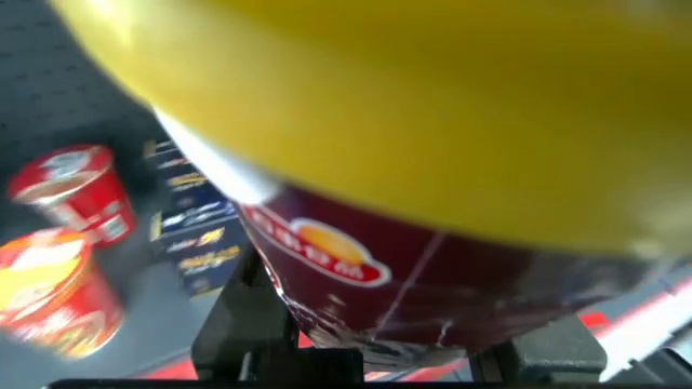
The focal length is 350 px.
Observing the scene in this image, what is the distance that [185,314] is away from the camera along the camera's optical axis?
0.378m

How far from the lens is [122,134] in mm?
474

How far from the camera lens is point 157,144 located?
0.431 meters

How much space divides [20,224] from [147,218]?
0.561 feet

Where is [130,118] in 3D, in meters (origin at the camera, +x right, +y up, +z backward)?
(-0.283, 0.104, -0.466)

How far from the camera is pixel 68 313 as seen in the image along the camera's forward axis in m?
0.303

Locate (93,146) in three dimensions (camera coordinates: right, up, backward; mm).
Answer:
(-301, 61, -422)

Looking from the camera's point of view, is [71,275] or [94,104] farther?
[94,104]

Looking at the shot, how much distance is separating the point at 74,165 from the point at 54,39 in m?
0.135

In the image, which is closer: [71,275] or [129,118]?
[71,275]

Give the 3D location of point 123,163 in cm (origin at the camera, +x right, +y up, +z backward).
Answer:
(-31.3, 4.8, -49.9)

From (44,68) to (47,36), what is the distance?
0.037 metres

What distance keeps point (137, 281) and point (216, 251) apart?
0.427 feet

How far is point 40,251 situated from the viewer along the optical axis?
31.3 cm

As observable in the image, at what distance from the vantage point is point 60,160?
40.3cm

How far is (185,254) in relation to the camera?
343 millimetres

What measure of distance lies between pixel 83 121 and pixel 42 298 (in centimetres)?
25.4

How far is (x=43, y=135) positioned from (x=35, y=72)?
7.9cm

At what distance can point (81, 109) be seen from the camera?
1.425 feet

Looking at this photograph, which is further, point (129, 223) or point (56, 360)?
point (129, 223)

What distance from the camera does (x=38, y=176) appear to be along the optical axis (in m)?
0.383
